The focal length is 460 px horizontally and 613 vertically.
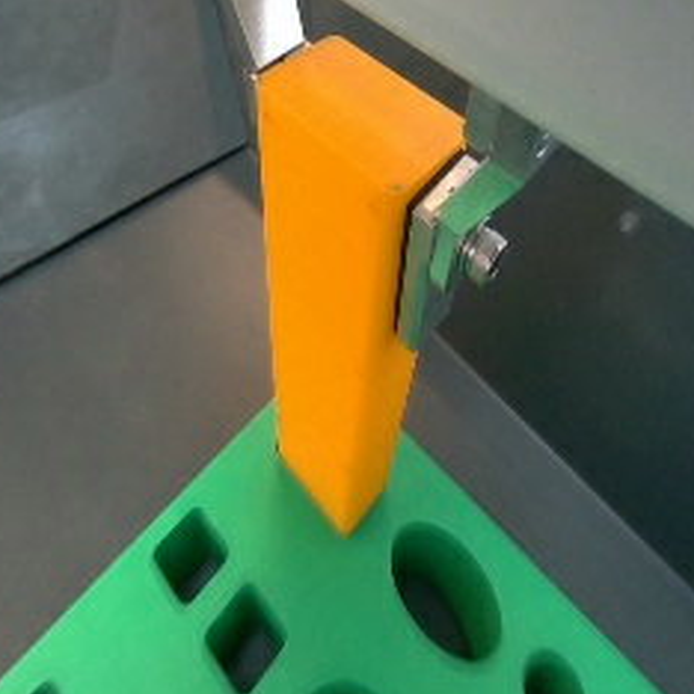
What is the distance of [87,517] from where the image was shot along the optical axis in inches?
10.32

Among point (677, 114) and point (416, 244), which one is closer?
point (677, 114)

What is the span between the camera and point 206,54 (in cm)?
43.6

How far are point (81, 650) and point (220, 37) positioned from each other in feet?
1.349

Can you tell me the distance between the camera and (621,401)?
0.906 ft

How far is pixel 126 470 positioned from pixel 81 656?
107mm

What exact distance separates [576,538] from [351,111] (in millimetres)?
254

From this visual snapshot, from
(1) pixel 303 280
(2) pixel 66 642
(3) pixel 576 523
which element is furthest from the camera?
(3) pixel 576 523

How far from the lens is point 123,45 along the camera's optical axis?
397 millimetres

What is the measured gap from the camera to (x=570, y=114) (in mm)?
72

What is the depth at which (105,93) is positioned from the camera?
0.391 metres

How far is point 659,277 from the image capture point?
0.250 meters

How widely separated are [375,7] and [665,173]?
0.177 ft

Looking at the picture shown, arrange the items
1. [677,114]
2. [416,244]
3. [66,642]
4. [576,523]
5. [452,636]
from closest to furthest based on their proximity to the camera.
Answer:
[677,114]
[416,244]
[66,642]
[452,636]
[576,523]

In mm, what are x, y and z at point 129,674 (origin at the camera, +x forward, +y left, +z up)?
(182, 88, -100)

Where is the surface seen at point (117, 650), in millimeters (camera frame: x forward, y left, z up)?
(186, 95, -95)

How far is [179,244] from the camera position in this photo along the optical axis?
384 mm

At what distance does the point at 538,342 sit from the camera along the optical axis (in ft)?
0.990

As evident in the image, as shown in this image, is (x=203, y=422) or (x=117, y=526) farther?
(x=203, y=422)

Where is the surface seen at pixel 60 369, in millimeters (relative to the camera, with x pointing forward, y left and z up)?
(312, 200, -12)

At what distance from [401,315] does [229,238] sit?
295mm

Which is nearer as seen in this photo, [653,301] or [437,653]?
[437,653]

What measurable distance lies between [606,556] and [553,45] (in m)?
0.275
